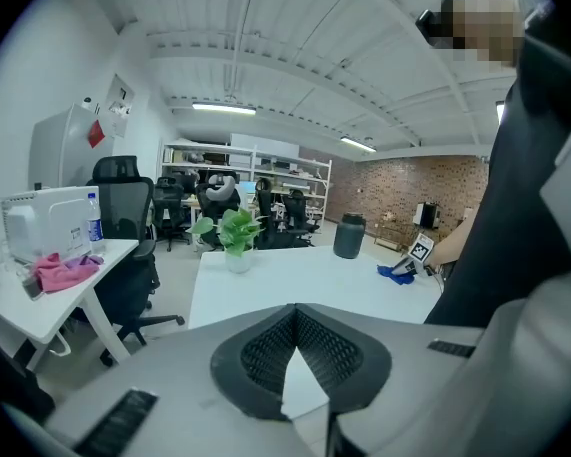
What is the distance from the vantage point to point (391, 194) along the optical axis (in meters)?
3.479

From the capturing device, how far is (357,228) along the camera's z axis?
650 mm

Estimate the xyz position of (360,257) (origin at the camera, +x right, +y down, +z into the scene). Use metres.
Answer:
(0.384, 0.150, 0.717)

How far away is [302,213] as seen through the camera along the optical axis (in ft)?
7.997

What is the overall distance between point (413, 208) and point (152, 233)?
5.532 meters

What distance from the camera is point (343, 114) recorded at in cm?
258.9

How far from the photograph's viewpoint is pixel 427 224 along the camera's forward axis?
6.624 feet

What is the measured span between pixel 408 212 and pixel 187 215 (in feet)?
15.944

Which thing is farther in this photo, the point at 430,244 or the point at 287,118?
the point at 287,118

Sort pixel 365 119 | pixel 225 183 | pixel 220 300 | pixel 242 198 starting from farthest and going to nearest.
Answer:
1. pixel 365 119
2. pixel 242 198
3. pixel 225 183
4. pixel 220 300

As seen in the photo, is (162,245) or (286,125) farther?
(286,125)

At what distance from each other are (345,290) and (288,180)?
347.5 centimetres

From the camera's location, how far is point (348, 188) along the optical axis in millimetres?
4773

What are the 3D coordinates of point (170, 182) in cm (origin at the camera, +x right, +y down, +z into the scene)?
(-169.5, -67.2, 187.4)

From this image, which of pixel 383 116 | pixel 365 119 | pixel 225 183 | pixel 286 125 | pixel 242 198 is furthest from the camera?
pixel 286 125

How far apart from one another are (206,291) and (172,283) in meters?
1.453

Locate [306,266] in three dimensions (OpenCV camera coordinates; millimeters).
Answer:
(83, 151, 584)

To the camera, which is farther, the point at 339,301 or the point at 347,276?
the point at 347,276

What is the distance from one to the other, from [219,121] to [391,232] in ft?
16.871

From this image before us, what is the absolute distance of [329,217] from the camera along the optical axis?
5513mm

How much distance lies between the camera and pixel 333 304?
0.378 meters

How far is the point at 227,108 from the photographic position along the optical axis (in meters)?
2.146

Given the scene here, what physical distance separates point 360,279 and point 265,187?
1395 millimetres
